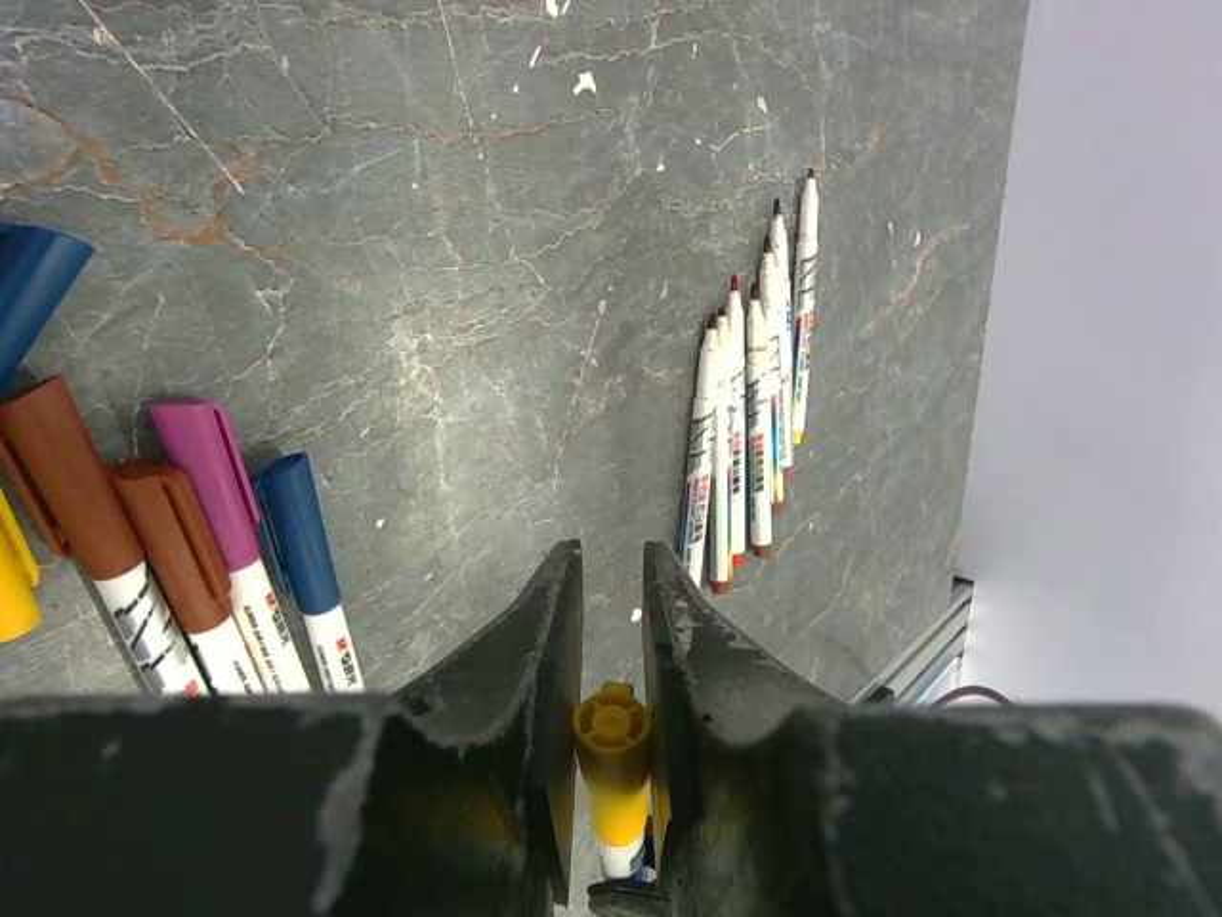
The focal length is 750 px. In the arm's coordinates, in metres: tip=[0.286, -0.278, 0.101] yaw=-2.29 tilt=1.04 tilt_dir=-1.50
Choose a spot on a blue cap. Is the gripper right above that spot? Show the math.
Blue cap: pixel (294, 533)
Going straight down, the gripper lands at: (364, 483)
Gap right in the picture ≈ -0.025 m
Gap up in the picture ≈ -0.006 m
Picture right, in the arm's axes = (cos(yaw), sin(yaw)) = (cos(-2.29), sin(-2.29)) = (-0.659, -0.752)
Picture up, in the arm's axes = (-sin(yaw), cos(yaw)) = (0.752, -0.659)
Move = gap right × picture right + gap up × picture up = -0.025 × (-0.659, -0.752) + (-0.006) × (0.752, -0.659) = (0.012, 0.023) m
New position = tip + move = (0.286, -0.278) + (0.012, 0.023) = (0.298, -0.255) m
Length of the move = √(0.012² + 0.023²) = 0.026 m
Lined up (within 0.02 m)? 0.026 ≥ 0.02, so no
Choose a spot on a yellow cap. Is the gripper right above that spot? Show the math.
Yellow cap: pixel (20, 572)
Going straight down, the gripper lands at: (364, 483)
Gap right in the picture ≈ -0.078 m
Gap up in the picture ≈ -0.002 m
Picture right, in the arm's axes = (cos(yaw), sin(yaw)) = (cos(-2.29), sin(-2.29)) = (-0.659, -0.752)
Picture up, in the arm's axes = (-sin(yaw), cos(yaw)) = (0.752, -0.659)
Move = gap right × picture right + gap up × picture up = -0.078 × (-0.659, -0.752) + (-0.002) × (0.752, -0.659) = (0.050, 0.060) m
New position = tip + move = (0.286, -0.278) + (0.050, 0.060) = (0.336, -0.218) m
Length of the move = √(0.050² + 0.060²) = 0.078 m
Lined up (within 0.02 m)? 0.078 ≥ 0.02, so no
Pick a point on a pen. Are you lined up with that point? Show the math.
Pen: pixel (48, 453)
Going straight down, the gripper lands at: (364, 483)
Gap right in the picture ≈ -0.072 m
Gap up in the picture ≈ 0.022 m
Picture right, in the arm's axes = (cos(yaw), sin(yaw)) = (cos(-2.29), sin(-2.29)) = (-0.659, -0.752)
Picture up, in the arm's axes = (-sin(yaw), cos(yaw)) = (0.752, -0.659)
Move = gap right × picture right + gap up × picture up = -0.072 × (-0.659, -0.752) + 0.022 × (0.752, -0.659) = (0.064, 0.040) m
New position = tip + move = (0.286, -0.278) + (0.064, 0.040) = (0.350, -0.238) m
Length of the move = √(0.064² + 0.040²) = 0.075 m
Lined up (within 0.02 m)? 0.075 ≥ 0.02, so no
